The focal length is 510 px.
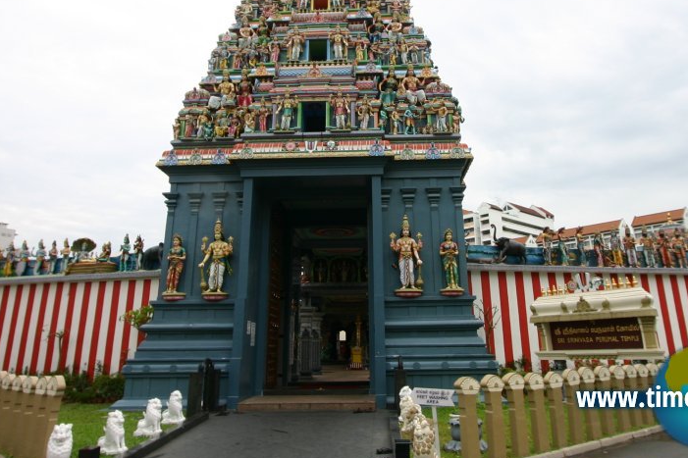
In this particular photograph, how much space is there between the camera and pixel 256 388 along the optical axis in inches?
523

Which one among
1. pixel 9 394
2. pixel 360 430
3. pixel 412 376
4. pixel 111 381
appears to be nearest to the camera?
pixel 9 394

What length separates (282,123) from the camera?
14.2 m

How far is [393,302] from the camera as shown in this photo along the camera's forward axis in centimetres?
1293

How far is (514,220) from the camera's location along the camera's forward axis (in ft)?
228

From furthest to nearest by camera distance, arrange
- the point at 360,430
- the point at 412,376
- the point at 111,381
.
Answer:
the point at 111,381
the point at 412,376
the point at 360,430

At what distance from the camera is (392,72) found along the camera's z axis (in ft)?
50.5

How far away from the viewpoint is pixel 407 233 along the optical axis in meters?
13.1

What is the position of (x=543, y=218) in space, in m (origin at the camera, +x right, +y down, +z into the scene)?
(29.27, -1.77, 72.68)

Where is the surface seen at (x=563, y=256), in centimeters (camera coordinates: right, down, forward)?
(725, 85, 1642)

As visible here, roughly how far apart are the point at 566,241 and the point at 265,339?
10698 mm

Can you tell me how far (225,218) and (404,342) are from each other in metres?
5.76

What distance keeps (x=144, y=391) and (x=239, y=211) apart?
4.81 m

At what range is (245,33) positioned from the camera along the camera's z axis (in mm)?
16729

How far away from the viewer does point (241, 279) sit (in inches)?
498

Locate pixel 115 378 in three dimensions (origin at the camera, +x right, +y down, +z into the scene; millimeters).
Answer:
(-6215, 3983, 14784)

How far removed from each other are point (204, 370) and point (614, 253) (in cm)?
1354

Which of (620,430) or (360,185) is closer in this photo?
(620,430)

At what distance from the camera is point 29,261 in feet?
59.7

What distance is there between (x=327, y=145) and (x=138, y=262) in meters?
8.26

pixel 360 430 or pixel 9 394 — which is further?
pixel 360 430

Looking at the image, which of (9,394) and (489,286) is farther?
(489,286)

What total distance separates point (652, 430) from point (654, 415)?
33 centimetres
